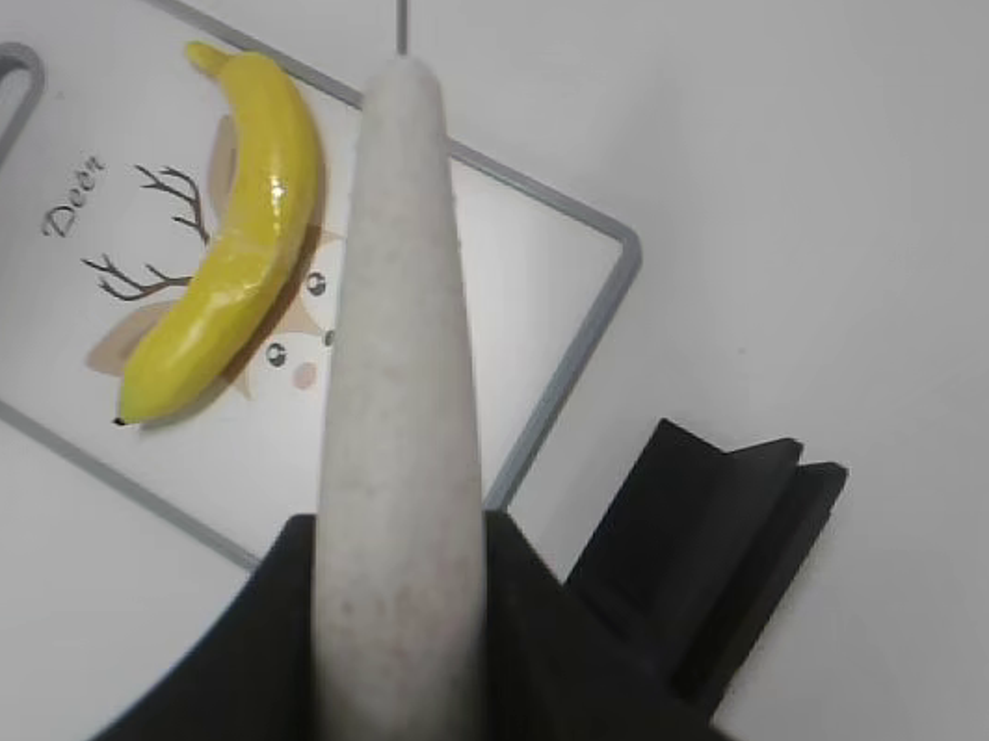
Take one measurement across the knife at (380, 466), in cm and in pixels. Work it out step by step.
Real size ≈ 1.8 cm
Opposite edges: (322, 466), (478, 466)
Size in pixels = 478 - 322 = 156 px
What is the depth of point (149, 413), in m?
0.408
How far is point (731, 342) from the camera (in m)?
0.396
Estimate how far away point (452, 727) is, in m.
0.089
